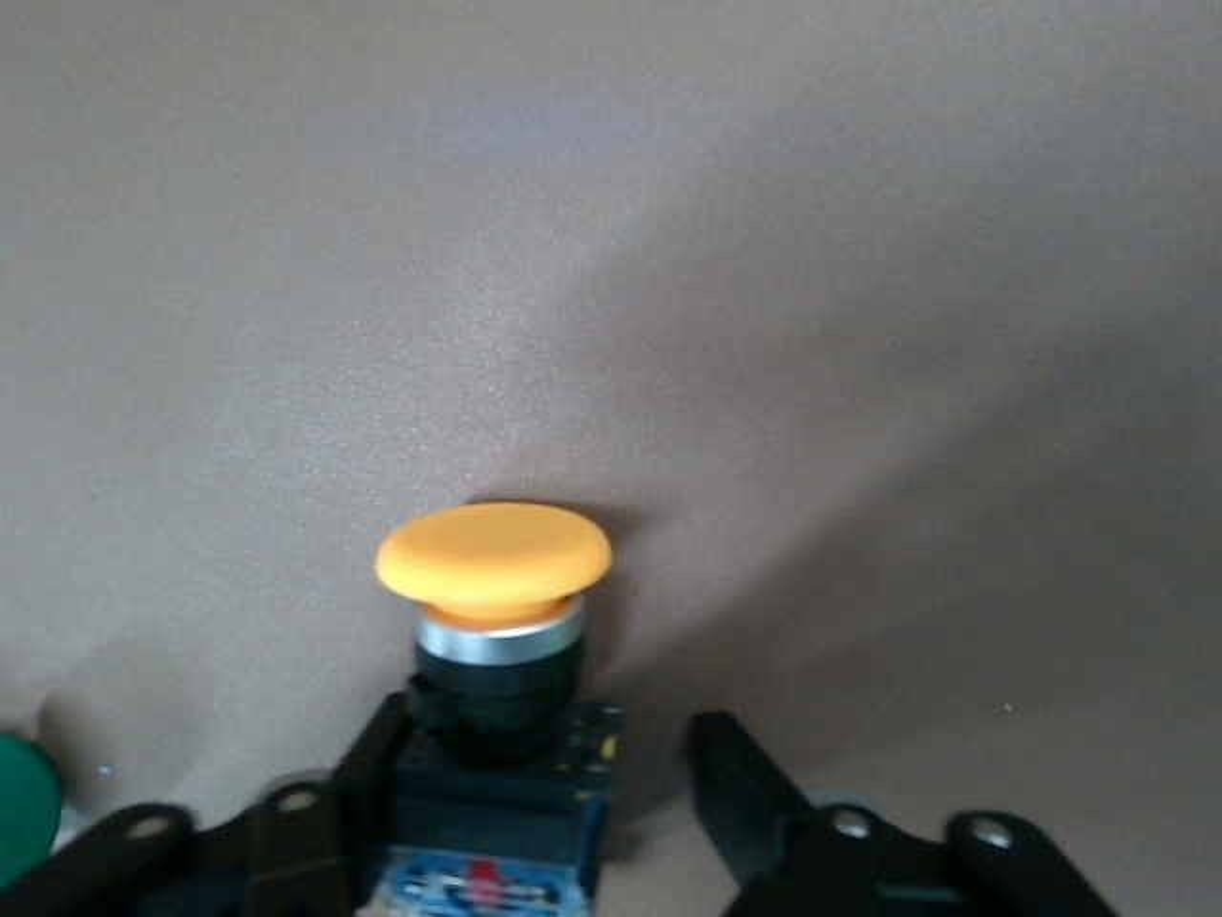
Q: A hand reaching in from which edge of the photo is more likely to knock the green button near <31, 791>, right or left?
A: left
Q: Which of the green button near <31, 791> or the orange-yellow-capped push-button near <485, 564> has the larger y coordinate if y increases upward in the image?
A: the orange-yellow-capped push-button
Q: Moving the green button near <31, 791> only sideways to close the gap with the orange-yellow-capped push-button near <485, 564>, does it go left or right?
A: right
